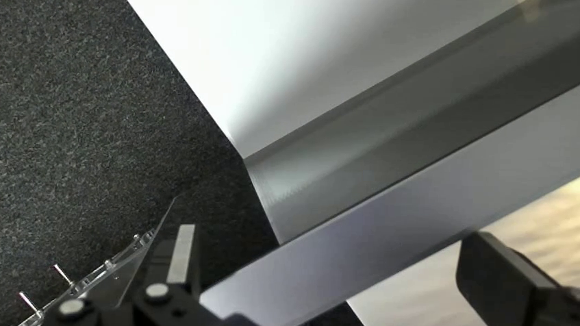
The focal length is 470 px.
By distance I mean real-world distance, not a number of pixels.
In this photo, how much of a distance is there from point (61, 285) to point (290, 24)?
4.076ft

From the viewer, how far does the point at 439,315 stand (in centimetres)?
44.9

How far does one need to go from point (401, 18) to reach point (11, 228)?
129.5cm

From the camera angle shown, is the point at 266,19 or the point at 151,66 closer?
the point at 266,19

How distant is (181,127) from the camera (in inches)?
51.68

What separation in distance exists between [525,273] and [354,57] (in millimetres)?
298

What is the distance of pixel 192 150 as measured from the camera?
4.337 feet

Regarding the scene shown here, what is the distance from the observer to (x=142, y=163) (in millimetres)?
1304

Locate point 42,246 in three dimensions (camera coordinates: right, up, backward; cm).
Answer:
(-72.9, -24.7, -129.8)

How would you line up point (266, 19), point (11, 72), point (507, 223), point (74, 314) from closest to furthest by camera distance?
point (74, 314)
point (266, 19)
point (507, 223)
point (11, 72)

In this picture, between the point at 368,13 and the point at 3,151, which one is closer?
the point at 368,13

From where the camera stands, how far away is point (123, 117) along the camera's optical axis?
128.5 cm

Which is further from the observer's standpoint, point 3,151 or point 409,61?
point 3,151

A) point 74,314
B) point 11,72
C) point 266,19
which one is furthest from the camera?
point 11,72

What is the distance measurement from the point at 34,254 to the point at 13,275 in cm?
9.5

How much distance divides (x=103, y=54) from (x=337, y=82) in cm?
104.3

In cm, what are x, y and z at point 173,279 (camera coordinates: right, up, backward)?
(-3.1, -3.1, -12.0)

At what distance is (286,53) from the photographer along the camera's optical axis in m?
0.398

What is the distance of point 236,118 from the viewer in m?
0.402

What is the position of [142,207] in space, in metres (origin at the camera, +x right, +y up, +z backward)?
(-0.429, -0.128, -1.317)

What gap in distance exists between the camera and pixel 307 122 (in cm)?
40.9

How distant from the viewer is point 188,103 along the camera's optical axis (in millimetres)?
1311

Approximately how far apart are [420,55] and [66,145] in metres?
1.135
